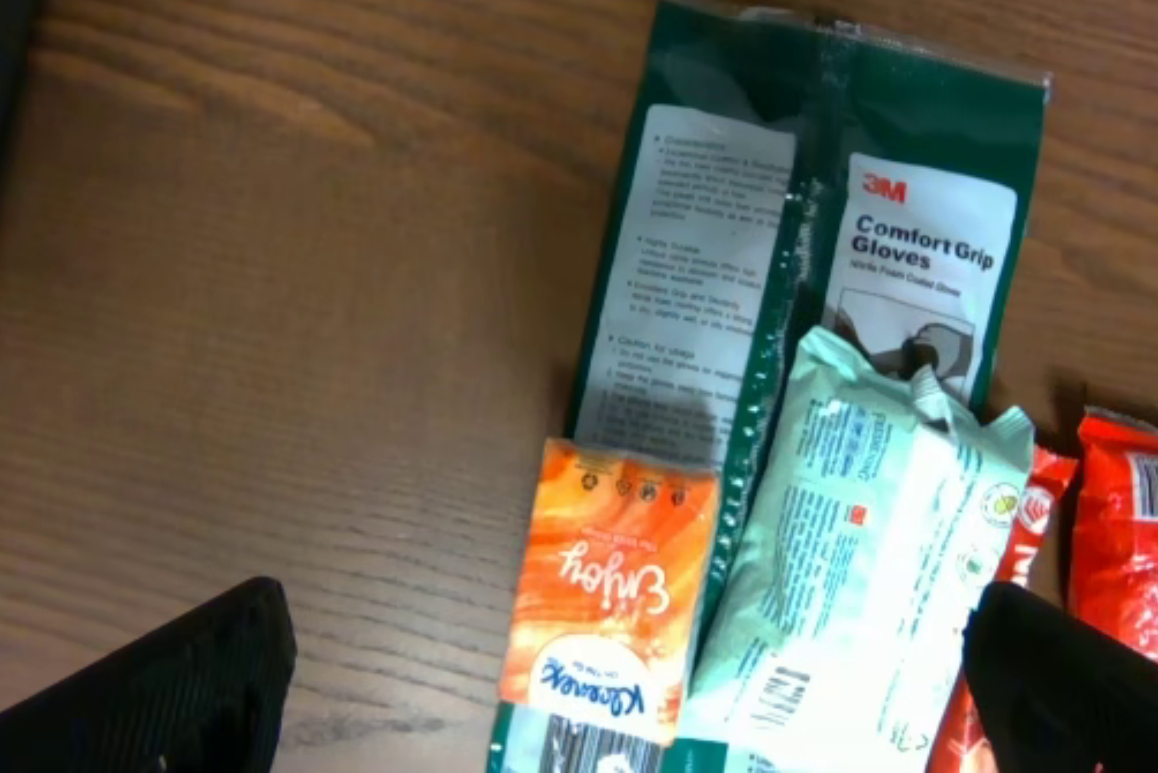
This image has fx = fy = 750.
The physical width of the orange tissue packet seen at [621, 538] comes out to 5 centimeters.
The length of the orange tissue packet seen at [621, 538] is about 7 centimeters.
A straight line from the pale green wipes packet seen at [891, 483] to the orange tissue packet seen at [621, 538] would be 8 centimeters long.
